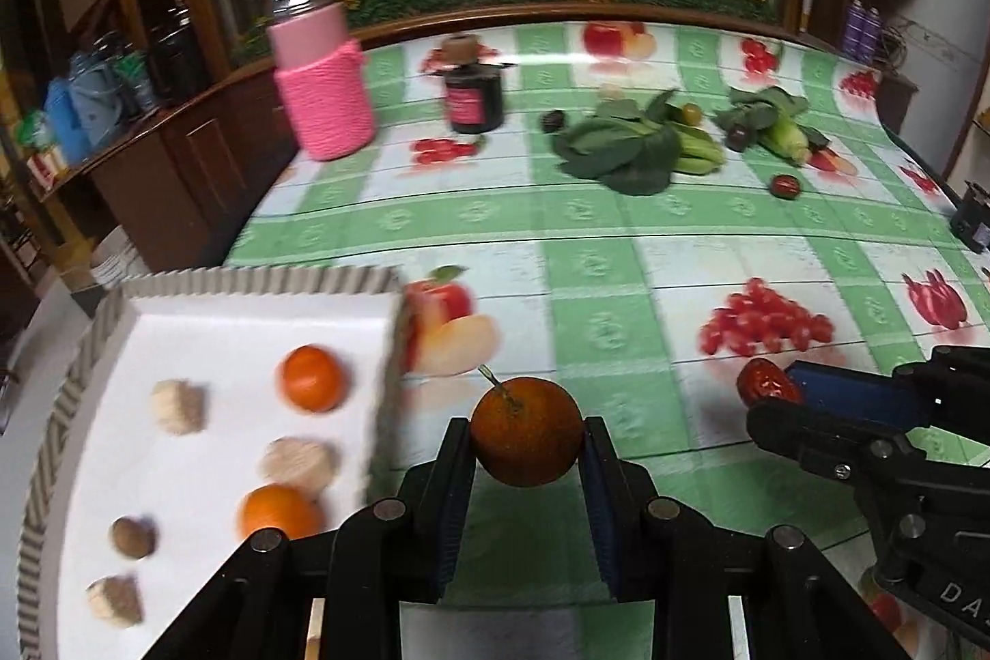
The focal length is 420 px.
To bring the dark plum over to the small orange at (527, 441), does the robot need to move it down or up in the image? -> Down
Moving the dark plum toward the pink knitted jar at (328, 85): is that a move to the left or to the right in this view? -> Left
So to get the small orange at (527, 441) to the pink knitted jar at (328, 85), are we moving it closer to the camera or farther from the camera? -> Farther
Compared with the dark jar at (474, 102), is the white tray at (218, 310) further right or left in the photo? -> Left
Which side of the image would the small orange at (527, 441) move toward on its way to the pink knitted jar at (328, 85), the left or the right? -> Left
